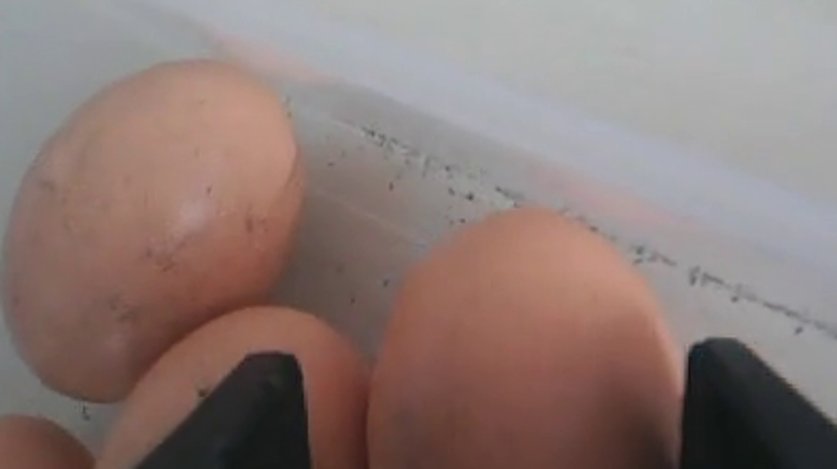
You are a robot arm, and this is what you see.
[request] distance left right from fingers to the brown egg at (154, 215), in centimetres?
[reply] Close to 5.0 cm to the left.
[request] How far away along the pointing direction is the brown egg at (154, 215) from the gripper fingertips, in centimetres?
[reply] Looks like 4.3 cm.
